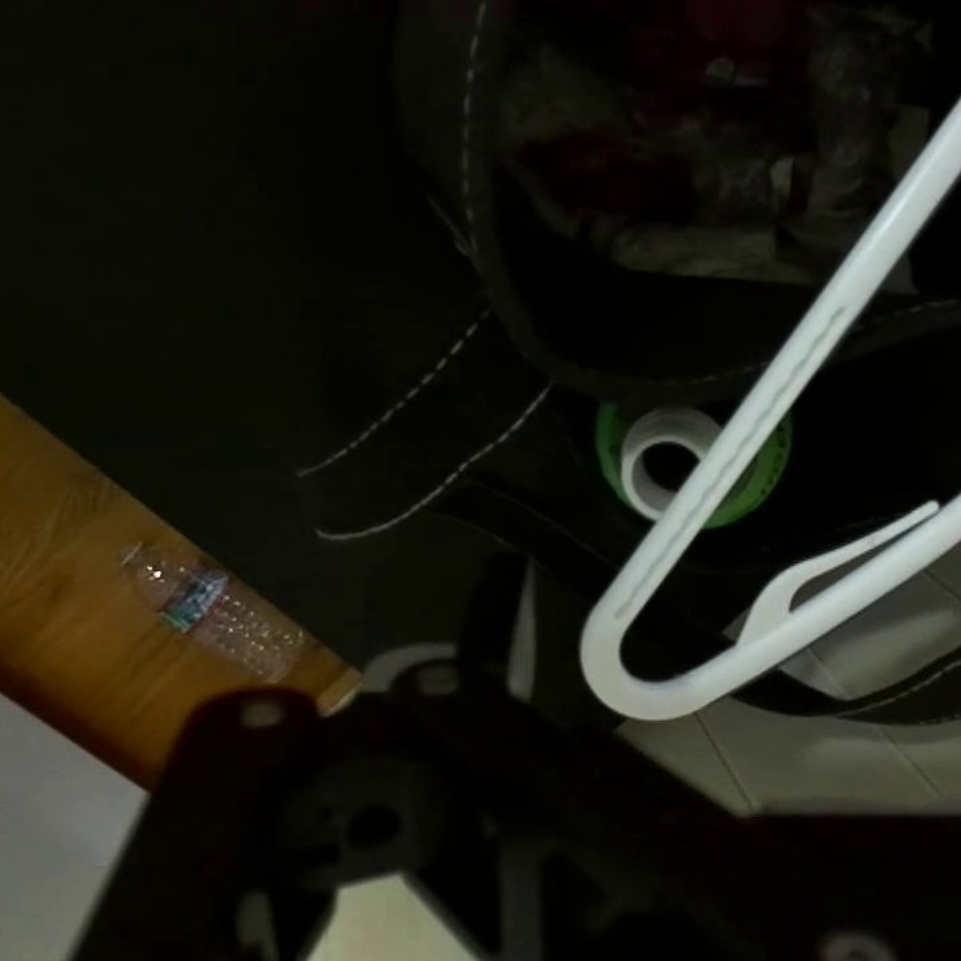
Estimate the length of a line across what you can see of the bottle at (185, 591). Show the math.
True span ≈ 20.1 cm
Endpoints: (123, 555), (297, 658)
Span in pixels = √((297 − 123)² + (658 − 555)²) = 202 px
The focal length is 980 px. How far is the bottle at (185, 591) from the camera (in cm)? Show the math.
Depth = focal length × true span ÷ span in pixels = 980 × 20.1 ÷ 202 = 97.5 cm
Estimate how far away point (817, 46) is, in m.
0.458
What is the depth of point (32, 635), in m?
0.973
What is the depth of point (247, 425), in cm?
51.2
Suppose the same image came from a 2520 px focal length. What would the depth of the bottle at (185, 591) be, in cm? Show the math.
Depth = focal length × true span ÷ span in pixels = 2520 × 20.1 ÷ 202 = 250.8 cm
